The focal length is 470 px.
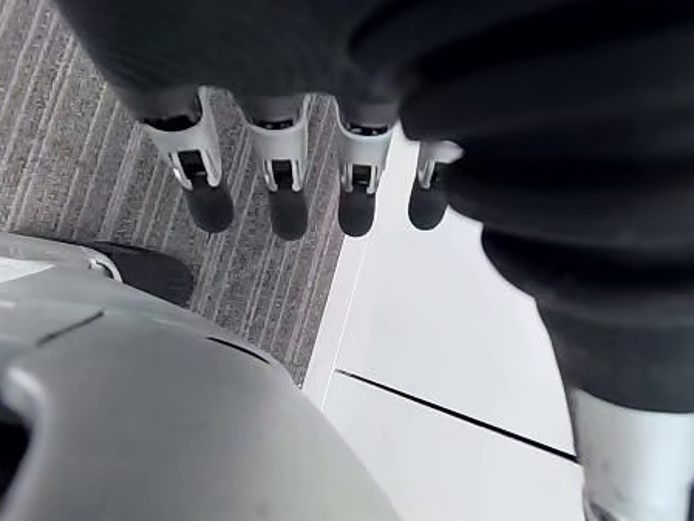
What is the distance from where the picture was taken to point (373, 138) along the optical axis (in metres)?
0.141

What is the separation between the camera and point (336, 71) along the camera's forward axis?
75 millimetres

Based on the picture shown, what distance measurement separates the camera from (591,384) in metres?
0.069

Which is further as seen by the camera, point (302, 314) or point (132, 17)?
point (302, 314)

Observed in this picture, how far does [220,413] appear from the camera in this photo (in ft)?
0.302

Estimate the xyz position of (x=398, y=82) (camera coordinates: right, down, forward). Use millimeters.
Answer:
(7, -25, 65)

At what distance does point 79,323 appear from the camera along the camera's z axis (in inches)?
4.17

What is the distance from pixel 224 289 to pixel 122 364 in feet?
1.622

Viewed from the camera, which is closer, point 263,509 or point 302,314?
point 263,509

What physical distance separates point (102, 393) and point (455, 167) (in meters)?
0.073

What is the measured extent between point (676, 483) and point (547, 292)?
4.5 cm

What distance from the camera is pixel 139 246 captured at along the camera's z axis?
0.541m

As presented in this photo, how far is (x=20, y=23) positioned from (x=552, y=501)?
0.618 m

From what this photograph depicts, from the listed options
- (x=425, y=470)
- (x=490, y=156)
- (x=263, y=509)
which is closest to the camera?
(x=490, y=156)

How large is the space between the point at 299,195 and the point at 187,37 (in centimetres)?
10.8

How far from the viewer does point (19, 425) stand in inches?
4.11

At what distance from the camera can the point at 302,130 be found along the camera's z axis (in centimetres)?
16.3

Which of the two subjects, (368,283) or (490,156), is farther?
(368,283)

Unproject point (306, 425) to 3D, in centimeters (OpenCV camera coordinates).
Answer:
(-1.0, 4.0, 11.4)

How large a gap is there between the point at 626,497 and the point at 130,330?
0.106m

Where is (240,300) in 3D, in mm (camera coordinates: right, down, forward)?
(-128, 49, 584)

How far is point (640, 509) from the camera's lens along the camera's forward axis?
8.1 cm

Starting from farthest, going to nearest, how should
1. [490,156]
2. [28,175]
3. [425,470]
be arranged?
[28,175]
[425,470]
[490,156]
